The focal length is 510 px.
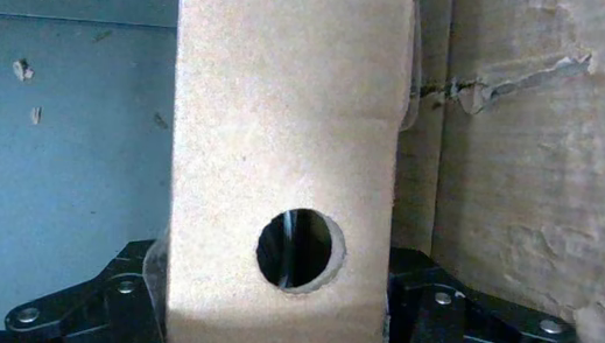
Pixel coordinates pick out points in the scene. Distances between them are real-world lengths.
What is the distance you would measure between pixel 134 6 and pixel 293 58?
0.435ft

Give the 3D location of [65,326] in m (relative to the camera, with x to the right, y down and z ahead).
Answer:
(-0.050, 0.033, 0.100)

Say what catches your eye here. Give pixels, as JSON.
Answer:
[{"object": "carton wall", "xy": [575, 160]}]

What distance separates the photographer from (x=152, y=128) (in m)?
0.235

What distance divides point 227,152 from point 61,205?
0.155 metres

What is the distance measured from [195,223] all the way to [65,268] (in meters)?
0.158

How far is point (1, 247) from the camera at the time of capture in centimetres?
22.5

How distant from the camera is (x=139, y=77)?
0.230 metres

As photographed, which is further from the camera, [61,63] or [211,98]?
[61,63]

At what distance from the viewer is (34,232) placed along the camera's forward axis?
0.228 m

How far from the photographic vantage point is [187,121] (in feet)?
0.362

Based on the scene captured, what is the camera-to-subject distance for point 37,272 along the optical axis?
9.09 inches

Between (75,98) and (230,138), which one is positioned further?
(75,98)

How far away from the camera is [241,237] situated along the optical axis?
0.371 ft

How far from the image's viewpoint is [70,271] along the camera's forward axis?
0.770 feet

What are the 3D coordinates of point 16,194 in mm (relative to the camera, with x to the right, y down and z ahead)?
(-135, 10, 224)
